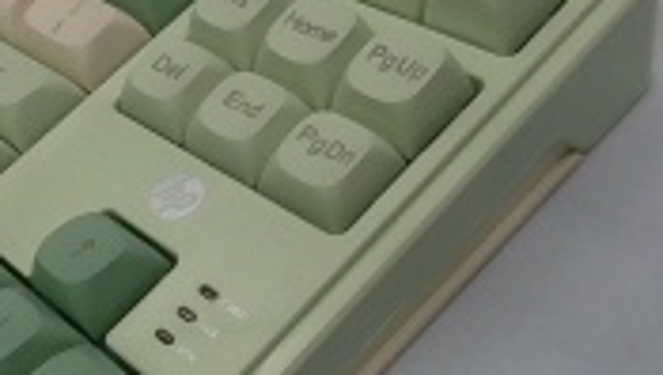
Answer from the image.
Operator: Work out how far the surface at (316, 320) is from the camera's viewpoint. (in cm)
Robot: 12.5
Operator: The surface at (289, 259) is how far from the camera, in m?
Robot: 0.130
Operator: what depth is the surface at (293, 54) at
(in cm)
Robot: 14.9
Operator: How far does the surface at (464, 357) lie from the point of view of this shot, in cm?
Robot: 14.4
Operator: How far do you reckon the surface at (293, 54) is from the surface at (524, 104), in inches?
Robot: 1.6
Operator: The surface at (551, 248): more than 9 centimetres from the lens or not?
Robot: yes
